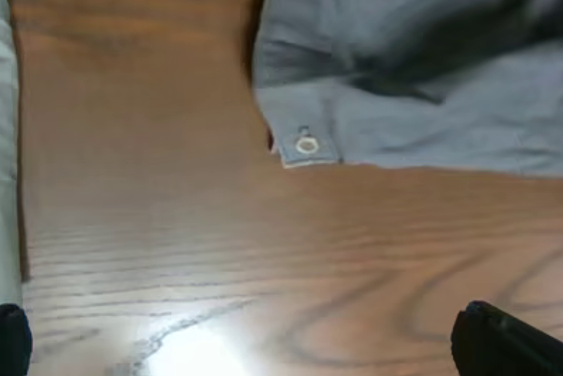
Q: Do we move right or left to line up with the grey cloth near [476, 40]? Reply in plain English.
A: The answer is right.
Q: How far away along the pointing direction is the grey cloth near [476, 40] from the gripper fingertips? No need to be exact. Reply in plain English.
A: 0.26 meters along the approach axis.
